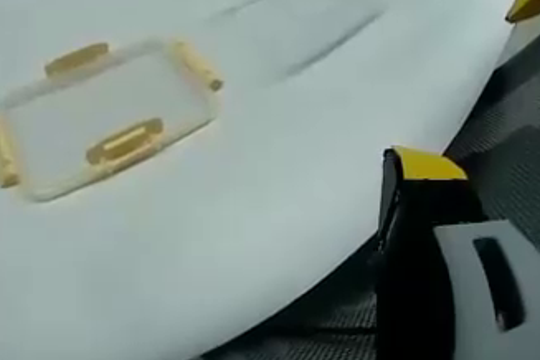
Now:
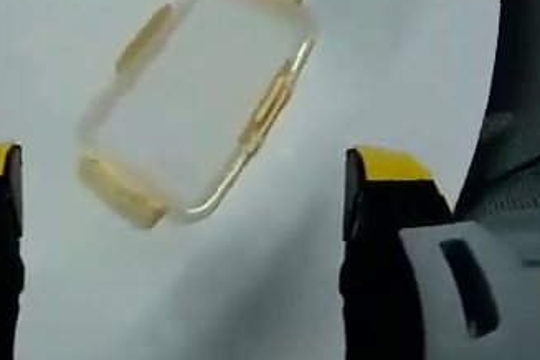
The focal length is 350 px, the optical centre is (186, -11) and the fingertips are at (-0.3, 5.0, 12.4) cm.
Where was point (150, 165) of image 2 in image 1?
[29, 147]
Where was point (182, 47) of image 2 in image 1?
[104, 81]
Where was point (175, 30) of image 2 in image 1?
[110, 69]
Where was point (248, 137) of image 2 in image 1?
[96, 160]
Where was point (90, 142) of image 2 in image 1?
[3, 113]
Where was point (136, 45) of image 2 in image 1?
[66, 62]
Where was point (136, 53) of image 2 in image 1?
[65, 69]
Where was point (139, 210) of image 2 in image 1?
[2, 171]
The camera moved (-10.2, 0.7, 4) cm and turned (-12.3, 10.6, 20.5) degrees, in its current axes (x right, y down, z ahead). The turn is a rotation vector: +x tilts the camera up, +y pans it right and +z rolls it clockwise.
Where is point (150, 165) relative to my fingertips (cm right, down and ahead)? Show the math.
Match in image 1: (29, 147)
Lens distortion: too large to triangulate
Estimated depth ~ 20.4 cm
Right of the camera ~ -2.3 cm
Down from the camera ~ 11.3 cm
Offset = (right, down, depth) - fingertips = (-2.3, 11.3, 20.4) - (-0.3, 5.0, 12.4) = (-2.0, 6.3, 8.0) cm
Between the fingers? no
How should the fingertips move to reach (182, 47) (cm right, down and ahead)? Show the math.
Match in image 1: (104, 81)
Lens distortion: small
Without the rotation = (104, 81) rotated by (12.3, -10.6, -20.5) degrees = (64, 42)
Shift in x = 64 - 182 = -118 px
Pixels from centre = 64 - 186 = -122 px
Depth = (focal length * move right - pixels from centre * move ahead) / shift = (350 * (-10.2) - (-122) * 4) / (-118) = (-3570 - (-488)) / (-118) = -3082 / (-118) = 26.1 cm
Right of the camera = (x - centre x) * depth / focal length = (182 - 186) * 26.1 / 350 = -0.3 cm
Down from the camera = (y - centre y) * depth / focal length = (47 - (-11)) * 26.1 / 350 = 4.3 cm
Offset = (right, down, depth) - fingertips = (-0.3, 4.3, 26.1) - (-0.3, 5.0, 12.4) = (0.0, -0.7, 13.7) cm
Between the fingers? no
